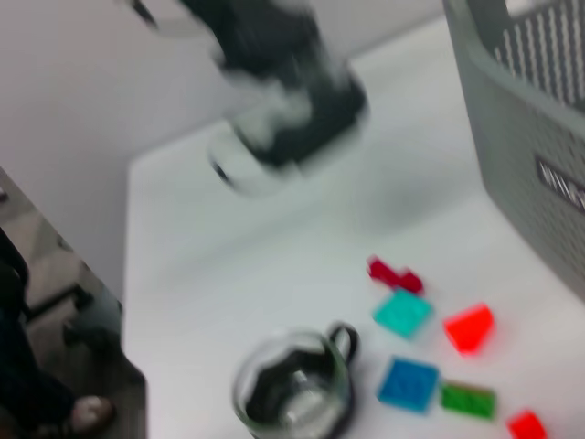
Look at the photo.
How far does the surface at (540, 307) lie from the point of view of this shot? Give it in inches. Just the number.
14.8
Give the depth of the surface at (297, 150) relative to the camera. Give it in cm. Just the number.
37.4
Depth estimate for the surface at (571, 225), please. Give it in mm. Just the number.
328
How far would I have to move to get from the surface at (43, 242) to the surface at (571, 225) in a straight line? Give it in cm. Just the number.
222.2
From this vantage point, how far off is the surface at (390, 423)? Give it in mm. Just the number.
351
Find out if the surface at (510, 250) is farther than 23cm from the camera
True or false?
true
